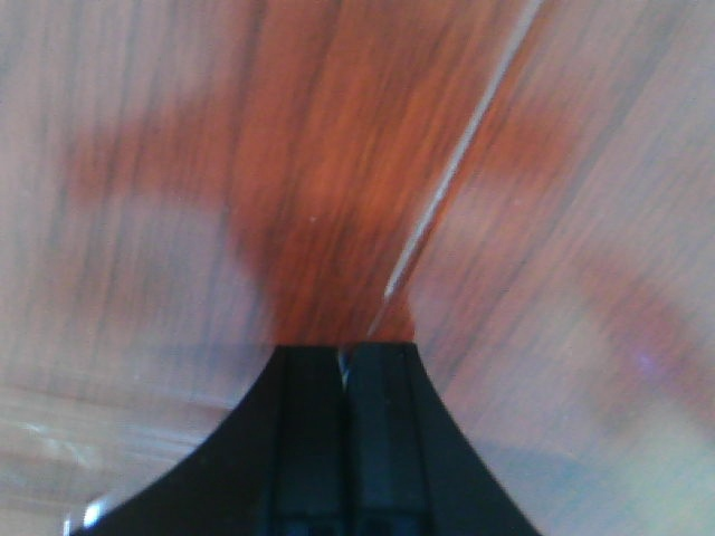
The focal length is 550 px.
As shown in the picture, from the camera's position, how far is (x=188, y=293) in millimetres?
146

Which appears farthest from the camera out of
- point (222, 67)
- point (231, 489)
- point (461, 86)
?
point (461, 86)

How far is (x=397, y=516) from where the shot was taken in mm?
72

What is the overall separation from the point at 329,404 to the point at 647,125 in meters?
0.09

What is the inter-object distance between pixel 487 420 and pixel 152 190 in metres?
0.10

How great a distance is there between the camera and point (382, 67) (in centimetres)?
12.9

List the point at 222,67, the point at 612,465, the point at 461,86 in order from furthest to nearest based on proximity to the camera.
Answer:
the point at 612,465, the point at 461,86, the point at 222,67

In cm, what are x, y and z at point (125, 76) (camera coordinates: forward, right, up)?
(9.8, -3.8, 3.0)

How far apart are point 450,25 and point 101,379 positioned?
113mm

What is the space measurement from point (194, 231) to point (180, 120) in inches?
1.11

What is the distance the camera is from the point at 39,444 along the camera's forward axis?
0.457 ft

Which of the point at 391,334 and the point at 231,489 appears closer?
the point at 231,489

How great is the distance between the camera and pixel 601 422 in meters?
0.14

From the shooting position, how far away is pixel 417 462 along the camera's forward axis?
78 mm

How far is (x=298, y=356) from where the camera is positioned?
10.5cm

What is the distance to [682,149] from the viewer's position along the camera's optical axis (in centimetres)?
11.1

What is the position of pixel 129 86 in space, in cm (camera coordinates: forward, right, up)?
(10.1, -3.9, 2.9)

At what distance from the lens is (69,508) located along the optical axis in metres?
0.15

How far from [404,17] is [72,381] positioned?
11.0cm

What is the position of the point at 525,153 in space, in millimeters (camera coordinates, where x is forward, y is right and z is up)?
(142, 46, 23)

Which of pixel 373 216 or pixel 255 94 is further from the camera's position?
pixel 373 216

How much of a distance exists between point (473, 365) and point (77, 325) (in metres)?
0.10
